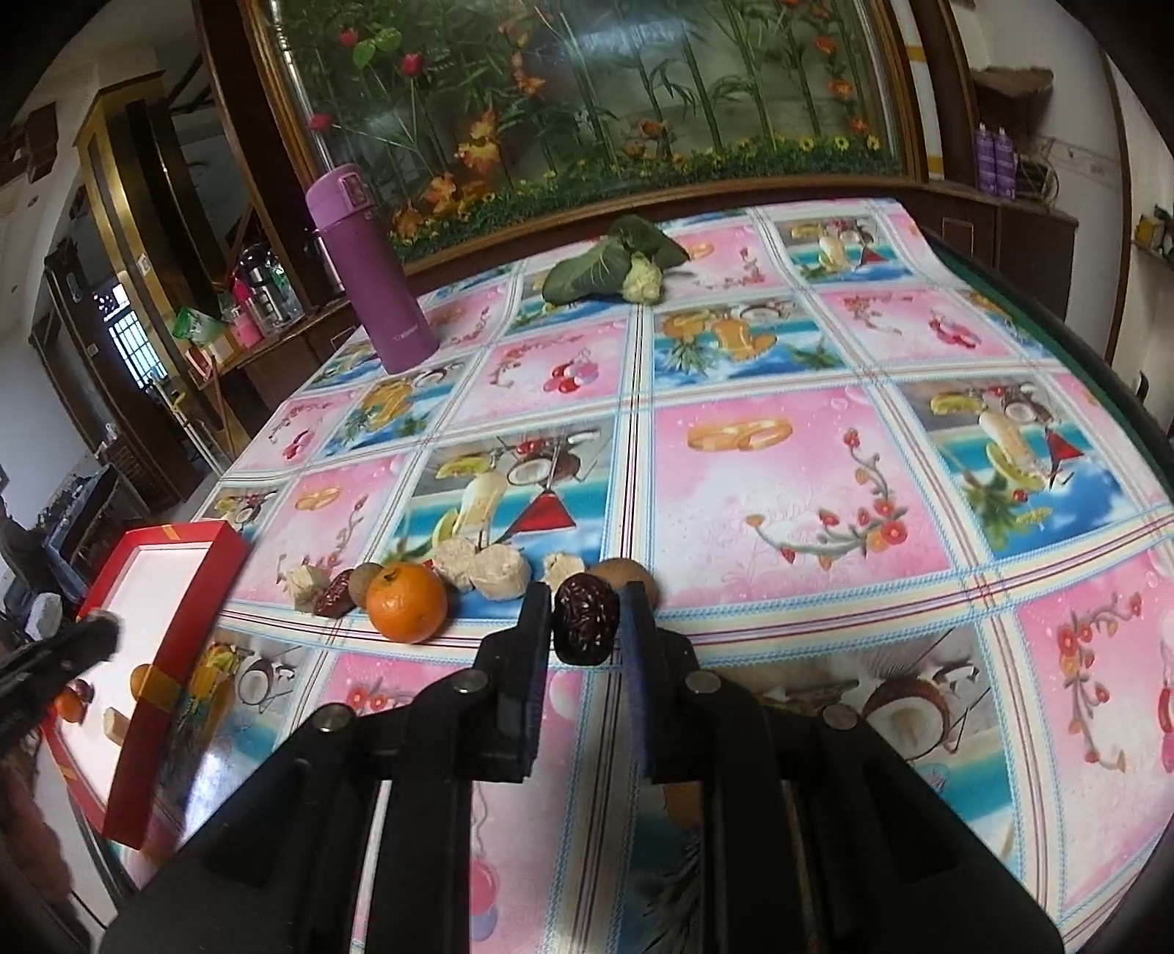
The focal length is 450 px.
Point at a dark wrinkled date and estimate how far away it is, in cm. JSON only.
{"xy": [585, 601], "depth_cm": 11.7}
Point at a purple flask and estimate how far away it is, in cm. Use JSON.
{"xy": [340, 203], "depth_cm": 30.8}
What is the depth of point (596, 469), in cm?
22.7
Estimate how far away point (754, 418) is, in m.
0.222
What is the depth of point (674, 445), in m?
0.224
